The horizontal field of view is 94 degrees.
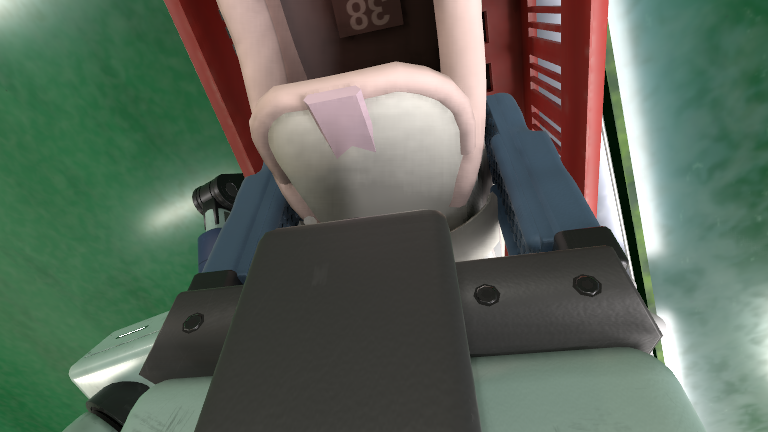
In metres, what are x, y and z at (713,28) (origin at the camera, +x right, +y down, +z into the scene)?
(0.302, -0.172, 0.331)

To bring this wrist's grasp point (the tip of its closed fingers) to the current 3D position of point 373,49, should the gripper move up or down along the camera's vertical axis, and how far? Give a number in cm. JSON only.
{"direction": "up", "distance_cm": 3.7}

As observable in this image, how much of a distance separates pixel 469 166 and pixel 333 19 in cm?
9.2

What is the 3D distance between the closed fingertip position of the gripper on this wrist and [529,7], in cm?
21.7

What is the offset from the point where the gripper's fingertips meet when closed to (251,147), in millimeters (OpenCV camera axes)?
(-96, -15, 96)

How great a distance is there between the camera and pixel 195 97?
1141 millimetres

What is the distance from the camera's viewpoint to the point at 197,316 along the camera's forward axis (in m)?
0.077

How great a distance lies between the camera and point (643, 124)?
377 mm

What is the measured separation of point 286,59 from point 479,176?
0.278 feet

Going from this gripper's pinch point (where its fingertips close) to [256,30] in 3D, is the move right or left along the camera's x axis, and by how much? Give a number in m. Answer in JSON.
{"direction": "left", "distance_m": 0.037}

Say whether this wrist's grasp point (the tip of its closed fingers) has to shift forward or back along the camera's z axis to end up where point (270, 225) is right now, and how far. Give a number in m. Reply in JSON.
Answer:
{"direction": "back", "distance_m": 0.044}

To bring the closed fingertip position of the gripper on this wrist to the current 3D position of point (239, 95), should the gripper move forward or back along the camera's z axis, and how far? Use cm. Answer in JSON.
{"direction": "forward", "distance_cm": 9.2}

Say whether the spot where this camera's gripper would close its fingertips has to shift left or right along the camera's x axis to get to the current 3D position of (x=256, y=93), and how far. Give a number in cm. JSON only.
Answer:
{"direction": "left", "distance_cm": 3.9}

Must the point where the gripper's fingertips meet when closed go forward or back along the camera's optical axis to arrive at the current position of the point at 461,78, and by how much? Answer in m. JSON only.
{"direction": "back", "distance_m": 0.063}

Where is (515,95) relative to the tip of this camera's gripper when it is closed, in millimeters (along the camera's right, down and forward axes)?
(122, -83, 191)

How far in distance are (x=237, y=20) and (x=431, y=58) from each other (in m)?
0.083

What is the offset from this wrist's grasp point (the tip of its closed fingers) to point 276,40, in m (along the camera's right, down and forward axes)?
(-0.034, -0.017, -0.055)

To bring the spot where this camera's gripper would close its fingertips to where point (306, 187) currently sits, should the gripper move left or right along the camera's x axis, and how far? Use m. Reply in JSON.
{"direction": "left", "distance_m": 0.023}

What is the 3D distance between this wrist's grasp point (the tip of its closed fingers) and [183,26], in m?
0.151

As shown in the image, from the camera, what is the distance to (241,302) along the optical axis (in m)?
0.051
